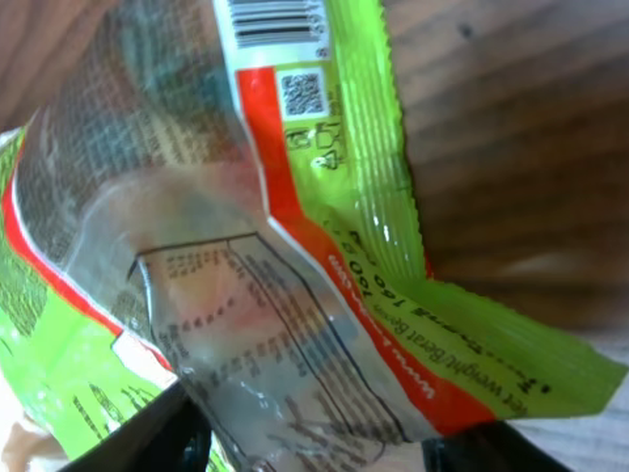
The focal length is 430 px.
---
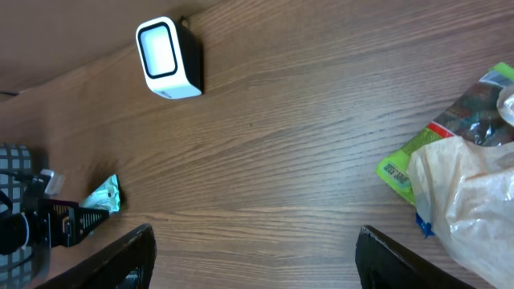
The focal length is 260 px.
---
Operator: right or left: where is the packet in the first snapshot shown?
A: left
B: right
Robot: A
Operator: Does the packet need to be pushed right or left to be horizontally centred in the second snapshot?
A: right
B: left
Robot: B
